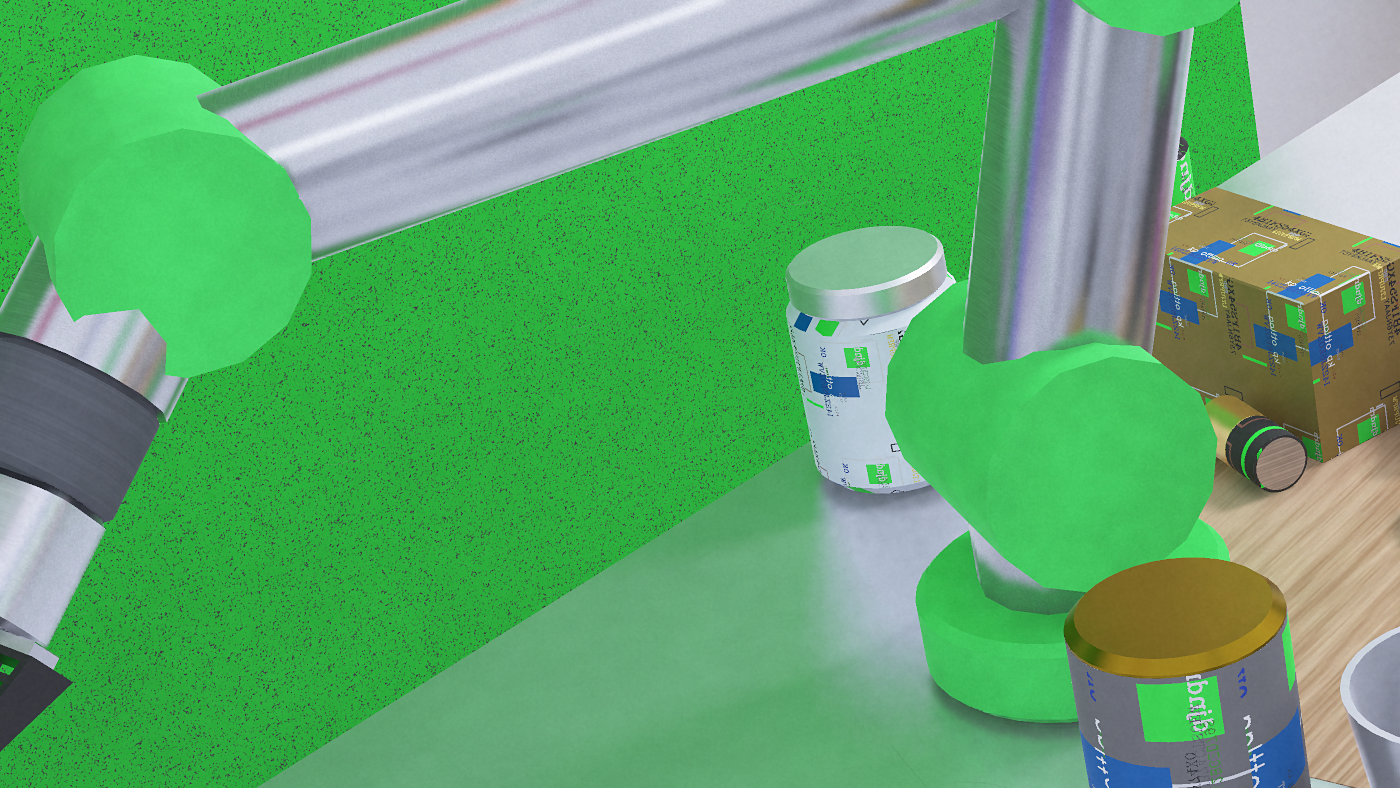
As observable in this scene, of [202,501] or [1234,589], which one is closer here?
[1234,589]

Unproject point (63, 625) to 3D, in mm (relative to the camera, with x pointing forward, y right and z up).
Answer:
(1422, -276, -101)

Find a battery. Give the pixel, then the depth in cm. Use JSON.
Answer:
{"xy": [1256, 445], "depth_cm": 136.5}

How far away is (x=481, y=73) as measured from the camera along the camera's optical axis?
1.17m

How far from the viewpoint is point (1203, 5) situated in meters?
1.15

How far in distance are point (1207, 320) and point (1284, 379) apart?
1.93 inches

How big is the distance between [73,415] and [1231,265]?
0.51 meters

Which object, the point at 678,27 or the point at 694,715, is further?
the point at 694,715

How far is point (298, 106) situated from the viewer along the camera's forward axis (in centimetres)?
117.9

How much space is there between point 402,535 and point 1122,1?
536 mm

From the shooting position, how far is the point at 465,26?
1178 millimetres

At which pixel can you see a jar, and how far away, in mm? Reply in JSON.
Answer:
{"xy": [857, 343], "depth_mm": 1405}

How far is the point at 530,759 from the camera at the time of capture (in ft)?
4.25

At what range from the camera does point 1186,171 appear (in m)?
1.51

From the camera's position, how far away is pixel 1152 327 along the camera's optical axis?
122.5 centimetres

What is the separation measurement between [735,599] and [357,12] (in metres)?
0.32

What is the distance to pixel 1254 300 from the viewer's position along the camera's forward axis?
1.38 metres

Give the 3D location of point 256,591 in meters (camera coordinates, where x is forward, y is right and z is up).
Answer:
(1.492, -0.202, -0.090)
